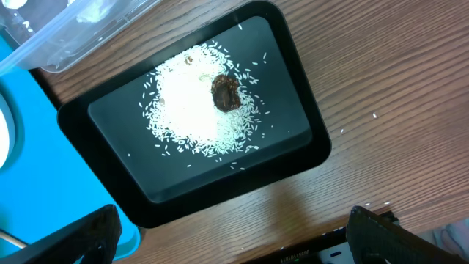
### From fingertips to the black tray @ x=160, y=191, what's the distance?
The distance from the fingertips to the black tray @ x=160, y=191 is 27.3cm.

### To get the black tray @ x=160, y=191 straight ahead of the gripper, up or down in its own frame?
In the gripper's own frame, the vertical direction toward the black tray @ x=160, y=191 is down.

